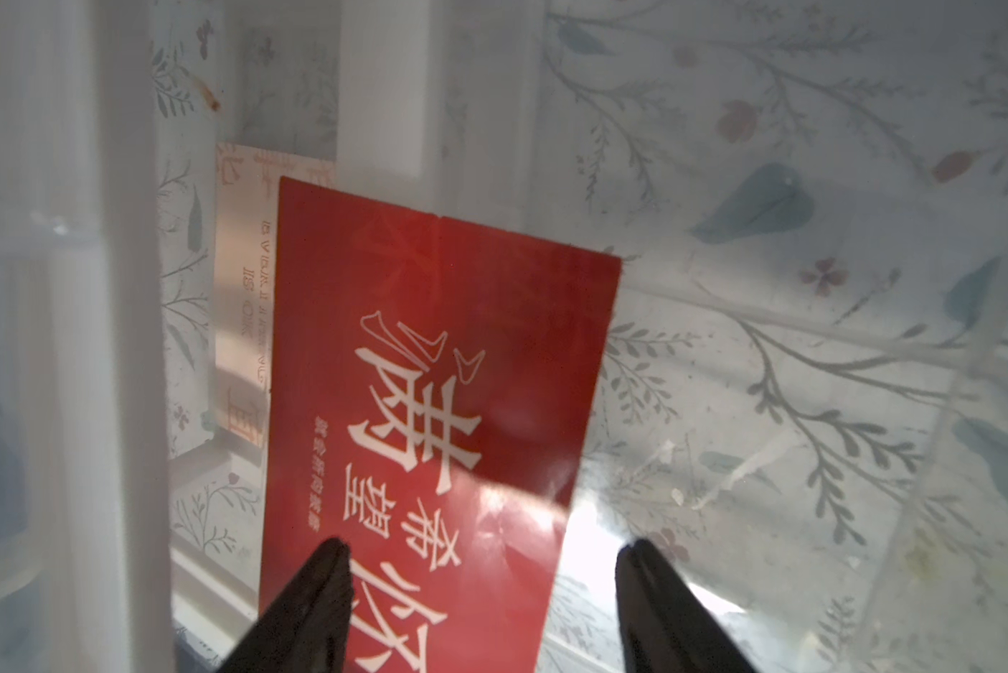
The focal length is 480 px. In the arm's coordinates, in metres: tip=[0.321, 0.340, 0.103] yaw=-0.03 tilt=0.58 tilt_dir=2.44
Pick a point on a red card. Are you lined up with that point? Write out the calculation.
Red card: at (443, 322)
Where the gripper would land: (518, 534)
Error right in the picture: about -0.019 m
Error up in the picture: about 0.042 m
Picture right, in the arm's axes = (cos(yaw), sin(yaw)) = (cos(-0.03), sin(-0.03)) = (1.000, -0.030)
Picture up, in the arm's axes = (-sin(yaw), cos(yaw)) = (0.030, 1.000)
Move = error right * picture right + error up * picture up = -0.019 * (1.000, -0.030) + 0.042 * (0.030, 1.000) = (-0.018, 0.043) m
Goal = tip + move = (0.321, 0.340) + (-0.018, 0.043) = (0.303, 0.383) m
Distance to move = sqrt((-0.018)^2 + 0.043^2) = 0.047 m
Lined up (within 0.02 m)? 0.047 >= 0.02, so no
